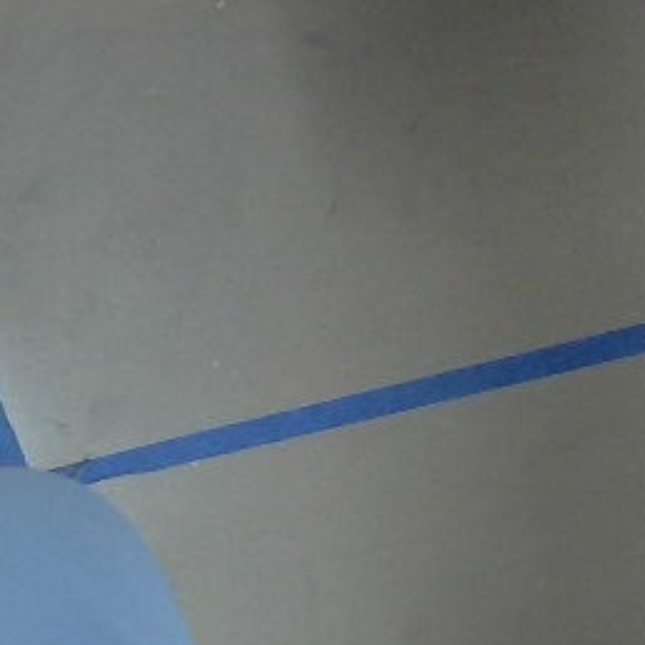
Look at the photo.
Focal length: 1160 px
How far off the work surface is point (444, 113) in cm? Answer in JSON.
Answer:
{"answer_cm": 0.0}
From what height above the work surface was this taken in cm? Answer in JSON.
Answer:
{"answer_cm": 34.7}
